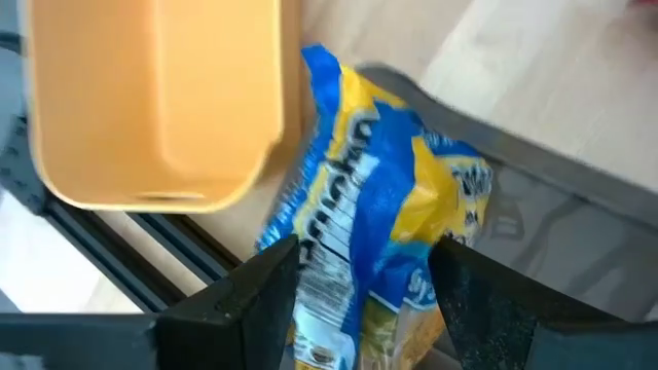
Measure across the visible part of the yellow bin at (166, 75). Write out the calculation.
Actual size ~ 15.3 cm
Opposite edges: (32, 105), (298, 105)
Apparent size = 298 - 32 = 266 px
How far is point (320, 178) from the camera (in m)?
0.11
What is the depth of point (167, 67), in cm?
25.2
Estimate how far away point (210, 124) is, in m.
0.24
